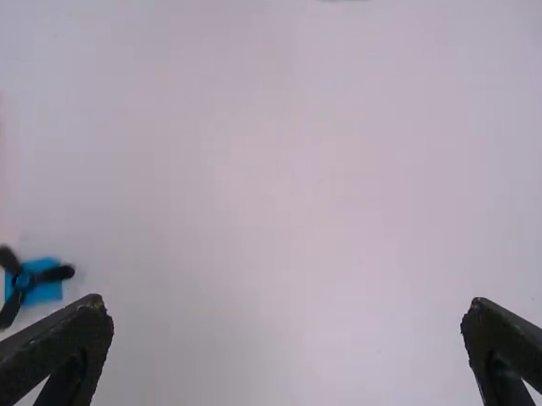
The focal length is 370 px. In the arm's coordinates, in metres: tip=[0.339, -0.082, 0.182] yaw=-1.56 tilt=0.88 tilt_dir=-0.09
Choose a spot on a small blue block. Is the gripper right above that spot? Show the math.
Small blue block: at (46, 292)
Where the gripper would land: (254, 336)
Offset right in the image ≈ -0.155 m
Offset up in the image ≈ 0.029 m
Image right, in the arm's axes = (cos(yaw), sin(yaw)) = (cos(-1.56), sin(-1.56)) = (0.011, -1.000)
Image up, in the arm's axes = (-sin(yaw), cos(yaw)) = (1.000, 0.011)
Move = offset right × image right + offset up × image up = -0.155 × (0.011, -1.000) + 0.029 × (1.000, 0.011) = (0.027, 0.155) m
Target = tip + move = (0.339, -0.082) + (0.027, 0.155) = (0.366, 0.073) m
Distance to move = √(0.027² + 0.155²) = 0.157 m
Lined up (within 0.02 m)? 0.157 ≥ 0.02, so no
